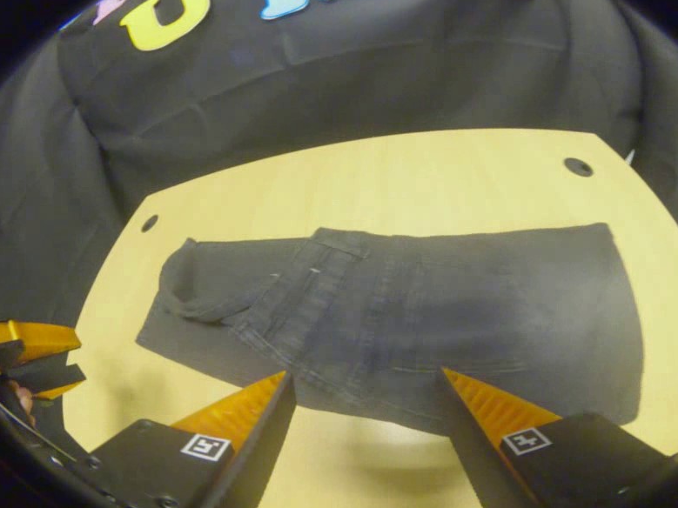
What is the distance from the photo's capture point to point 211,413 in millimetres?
93

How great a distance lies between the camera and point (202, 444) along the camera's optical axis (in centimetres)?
6.2

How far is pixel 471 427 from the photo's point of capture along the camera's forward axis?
82mm

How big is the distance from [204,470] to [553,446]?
0.341 feet

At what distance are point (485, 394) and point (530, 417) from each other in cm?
3.0

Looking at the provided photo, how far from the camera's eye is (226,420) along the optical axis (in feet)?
0.290

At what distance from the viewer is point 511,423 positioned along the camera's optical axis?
0.076 m

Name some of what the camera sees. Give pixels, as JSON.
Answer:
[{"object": "cuffs", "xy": [185, 277]}, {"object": "tabletop", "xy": [576, 166]}, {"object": "waistband", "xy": [312, 290]}, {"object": "yellow wooden table", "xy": [395, 177]}]

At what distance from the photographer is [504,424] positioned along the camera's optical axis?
3.00 inches

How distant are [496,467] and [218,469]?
0.279ft

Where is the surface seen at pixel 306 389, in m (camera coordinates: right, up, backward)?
(-0.027, -0.119, -0.201)

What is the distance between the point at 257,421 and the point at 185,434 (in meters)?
0.032

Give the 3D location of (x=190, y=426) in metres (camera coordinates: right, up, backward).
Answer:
(-0.058, -0.072, -0.078)

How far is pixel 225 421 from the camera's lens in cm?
8.8

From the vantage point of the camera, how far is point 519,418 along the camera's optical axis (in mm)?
77
